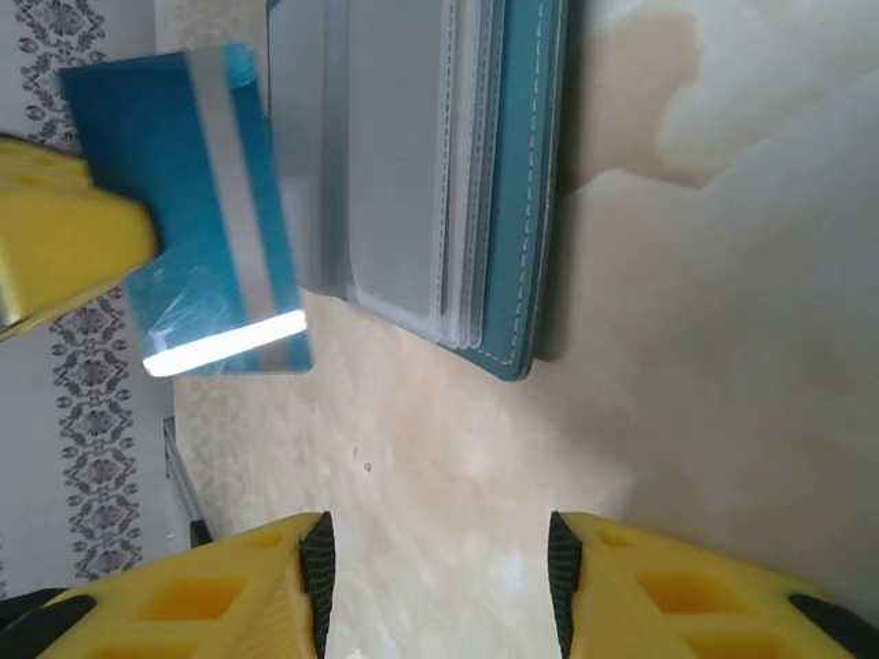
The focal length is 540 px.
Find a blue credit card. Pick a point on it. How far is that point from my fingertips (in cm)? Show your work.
Where the fingertips would meet: at (443, 539), depth ~ 9.3 cm
Blue credit card: at (208, 206), depth ~ 14.2 cm
Ahead = object depth - fingertip depth = 14.2 - 9.3 = 4.9 cm
Right of the fingertips ~ -6.2 cm
Down from the fingertips ~ -6.9 cm
Distance = sqrt(ahead**2 + right**2 + down**2) = sqrt(4.9**2 + (-6.2)**2 + (-6.9)**2) = 10.5 cm
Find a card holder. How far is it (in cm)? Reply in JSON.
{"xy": [515, 180], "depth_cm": 9.6}
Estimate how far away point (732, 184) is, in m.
0.073
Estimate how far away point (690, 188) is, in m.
0.079
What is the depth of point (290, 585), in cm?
7.4
